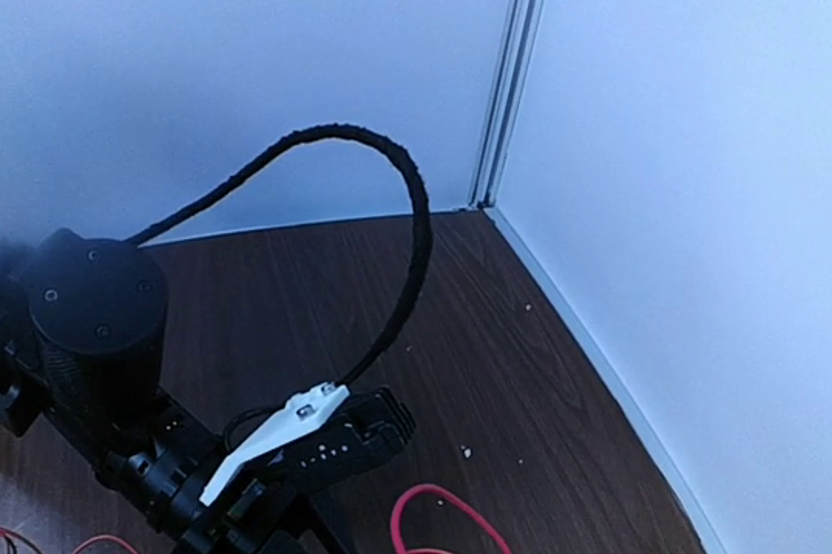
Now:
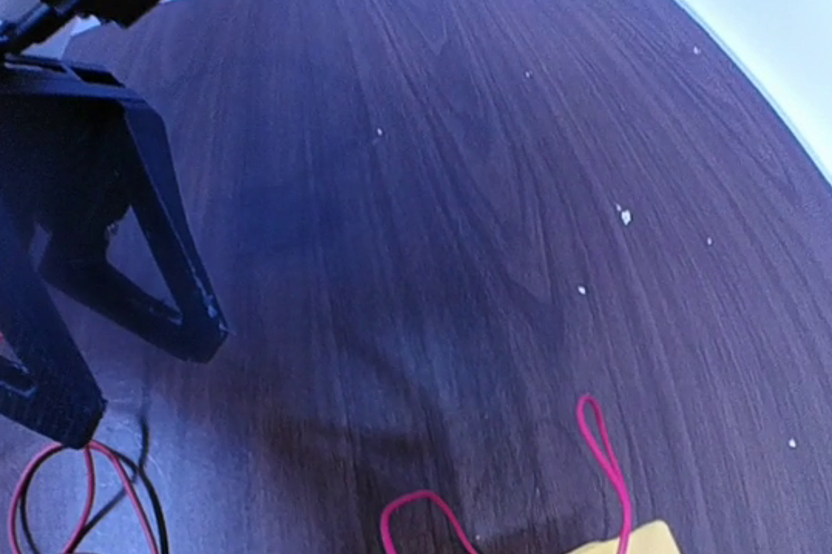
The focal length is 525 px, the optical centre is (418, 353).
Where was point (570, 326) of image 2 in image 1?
[434, 524]
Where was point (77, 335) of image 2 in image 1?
[133, 532]
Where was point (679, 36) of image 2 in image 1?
[517, 294]
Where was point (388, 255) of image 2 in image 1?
[328, 487]
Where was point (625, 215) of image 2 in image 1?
[467, 451]
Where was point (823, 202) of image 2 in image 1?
[608, 416]
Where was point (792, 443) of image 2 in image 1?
out of view
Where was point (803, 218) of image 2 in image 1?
[590, 432]
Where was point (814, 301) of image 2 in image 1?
[591, 488]
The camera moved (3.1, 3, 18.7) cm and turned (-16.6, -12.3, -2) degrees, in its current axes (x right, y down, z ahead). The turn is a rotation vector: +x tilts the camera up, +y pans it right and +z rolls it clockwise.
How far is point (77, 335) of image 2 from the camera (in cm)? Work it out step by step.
Same point in image 1: (133, 532)
Lens distortion: too large to triangulate
Depth by eye ≈ 22.8 cm
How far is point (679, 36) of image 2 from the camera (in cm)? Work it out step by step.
Same point in image 1: (517, 294)
Lens distortion: too large to triangulate
Depth by eye ≈ 33.4 cm
